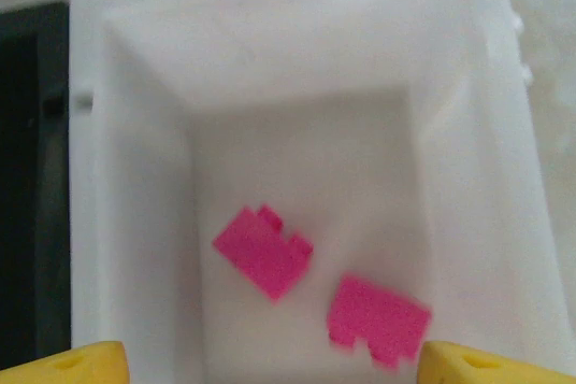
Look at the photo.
### Estimate the camera's range to the white container at pixel (333, 85). Measure in centimetres.
17.6

### The pink lego at pixel (272, 260) — how wide is it in reality in centimetres?
2.0

### So how long's the pink lego at pixel (272, 260) in centimetres?
3.2

